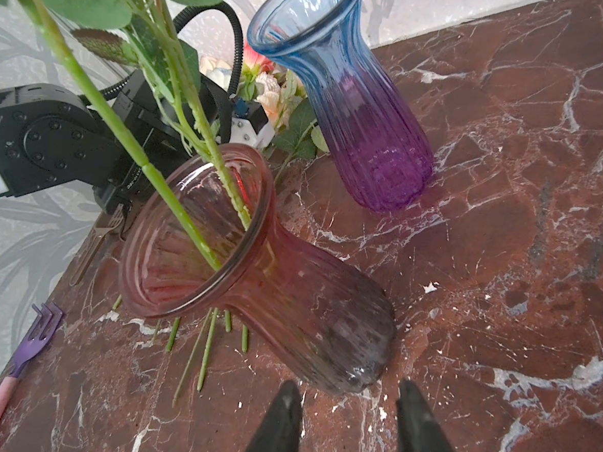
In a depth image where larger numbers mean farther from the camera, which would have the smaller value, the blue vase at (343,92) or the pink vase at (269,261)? the pink vase
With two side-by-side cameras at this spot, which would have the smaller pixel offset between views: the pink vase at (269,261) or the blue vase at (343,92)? the blue vase
